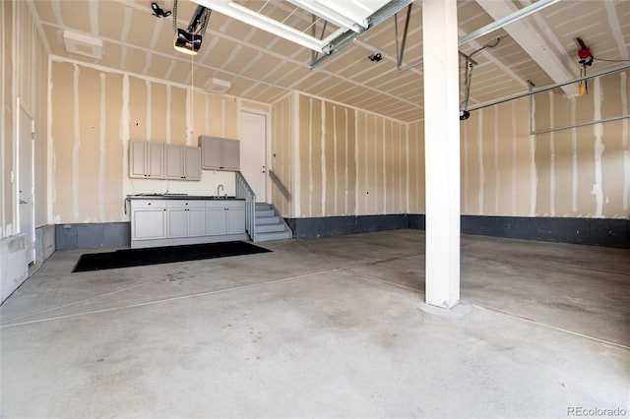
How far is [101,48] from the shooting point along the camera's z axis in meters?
4.79

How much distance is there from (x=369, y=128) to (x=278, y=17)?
4996 millimetres

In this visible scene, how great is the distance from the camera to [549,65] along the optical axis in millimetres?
4746

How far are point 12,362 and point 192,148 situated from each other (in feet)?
17.8

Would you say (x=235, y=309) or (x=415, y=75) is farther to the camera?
(x=415, y=75)

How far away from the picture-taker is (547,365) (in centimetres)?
156

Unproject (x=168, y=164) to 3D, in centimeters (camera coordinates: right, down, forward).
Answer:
(-324, -99, 609)

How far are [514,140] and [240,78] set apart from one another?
6.95 m

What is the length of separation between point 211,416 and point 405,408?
2.80 feet

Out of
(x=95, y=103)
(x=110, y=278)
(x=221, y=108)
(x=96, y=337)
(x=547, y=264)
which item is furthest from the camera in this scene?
(x=221, y=108)

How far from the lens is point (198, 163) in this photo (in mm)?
6430

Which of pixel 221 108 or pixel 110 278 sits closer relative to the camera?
pixel 110 278

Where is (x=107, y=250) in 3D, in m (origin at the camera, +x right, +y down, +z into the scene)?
(-3.88, 0.76, 5.14)

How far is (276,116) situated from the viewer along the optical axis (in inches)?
298

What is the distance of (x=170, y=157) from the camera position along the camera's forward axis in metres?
6.11

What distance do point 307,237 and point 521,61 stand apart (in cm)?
583

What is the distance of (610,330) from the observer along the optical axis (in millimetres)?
1977

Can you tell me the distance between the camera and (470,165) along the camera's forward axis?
7.95 m

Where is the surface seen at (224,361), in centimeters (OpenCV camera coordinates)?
(-52, 89, 160)

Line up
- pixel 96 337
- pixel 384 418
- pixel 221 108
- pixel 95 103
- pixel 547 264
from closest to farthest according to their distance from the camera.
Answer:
pixel 384 418, pixel 96 337, pixel 547 264, pixel 95 103, pixel 221 108

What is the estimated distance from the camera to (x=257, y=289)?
9.68ft

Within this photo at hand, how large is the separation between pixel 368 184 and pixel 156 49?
6.21m

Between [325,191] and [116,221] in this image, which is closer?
[116,221]
